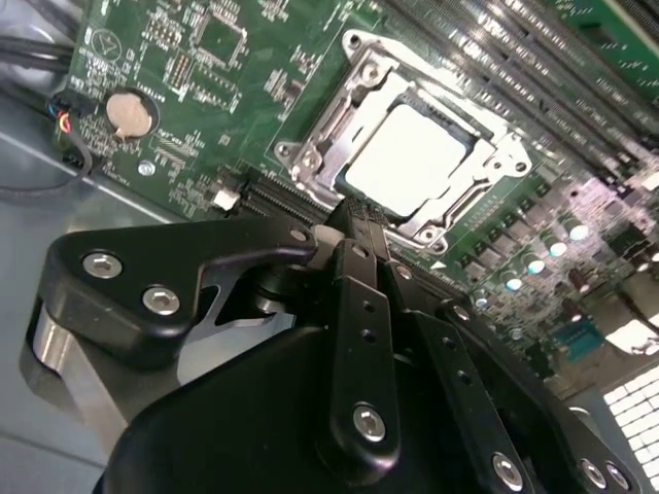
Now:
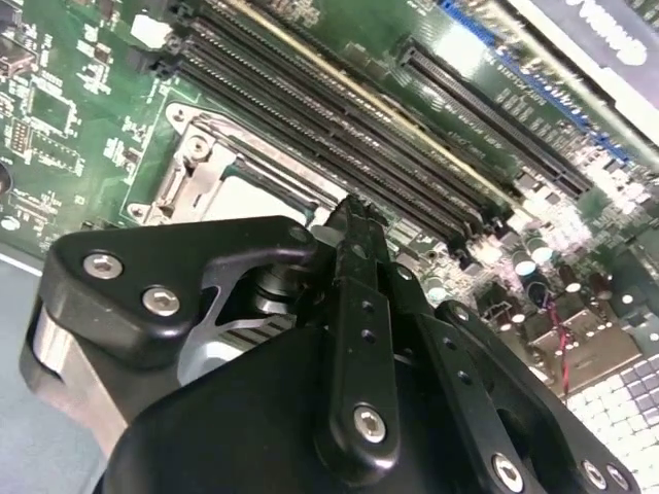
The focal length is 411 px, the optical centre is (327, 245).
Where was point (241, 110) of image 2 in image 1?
[423, 34]
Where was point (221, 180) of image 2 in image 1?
[388, 111]
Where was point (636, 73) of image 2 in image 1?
out of view
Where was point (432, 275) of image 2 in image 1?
[570, 215]
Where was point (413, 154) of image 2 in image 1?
[584, 80]
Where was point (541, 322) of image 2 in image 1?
out of view
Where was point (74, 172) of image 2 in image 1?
[227, 109]
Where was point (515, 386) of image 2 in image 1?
on the gripper
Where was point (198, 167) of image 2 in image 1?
[367, 96]
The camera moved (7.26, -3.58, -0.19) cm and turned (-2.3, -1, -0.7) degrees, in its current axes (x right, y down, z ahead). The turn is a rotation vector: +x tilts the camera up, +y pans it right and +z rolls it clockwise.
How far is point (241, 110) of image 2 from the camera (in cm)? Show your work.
Same point in image 1: (423, 34)
Lens distortion: small
Corrected for the turn = (423, 34) rotated by (2.3, 1, 0.7) degrees = (436, 13)
Parallax in x = 436 - 241 = 195 px
Pixels from centre = 436 - 327 = 109 px
Depth = (focal length · move right - pixels from centre · move ahead) / parallax = (411 · 7.26 - 109 · (-0.19)) / 195 = (2983.86 - (-20.71)) / 195 = 3004.57 / 195 = 15.4 cm
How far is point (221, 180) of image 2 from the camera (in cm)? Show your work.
Same point in image 1: (388, 111)
Lens distortion: small
Corrected for the turn = (388, 111) rotated by (2.3, 1, 0.7) degrees = (398, 93)
Parallax in x = 398 - 221 = 177 px
Pixels from centre = 398 - 327 = 71 px
Depth = (focal length · move right - pixels from centre · move ahead) / parallax = (411 · 7.26 - 71 · (-0.19)) / 177 = (2983.86 - (-13.49)) / 177 = 2997.35 / 177 = 16.9 cm
